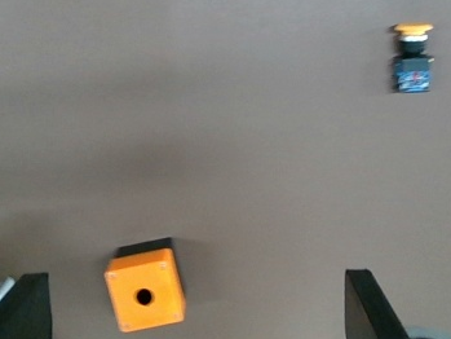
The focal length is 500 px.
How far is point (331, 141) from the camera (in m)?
0.603
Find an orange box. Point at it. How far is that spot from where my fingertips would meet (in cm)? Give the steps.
Where the fingertips would meet: at (197, 280), depth ≈ 16.4 cm
Orange box: at (142, 277), depth ≈ 56.6 cm
Forward = object depth - fingertip depth = 56.6 - 16.4 = 40.2 cm
Right of the fingertips ≈ -8.9 cm
Down from the fingertips ≈ 14.4 cm
Straight-line distance = √(forward² + right² + down²) = √(40.2² + (-8.9)² + 14.4²) = 43.6 cm
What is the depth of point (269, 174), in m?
0.610
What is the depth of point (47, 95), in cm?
59.2
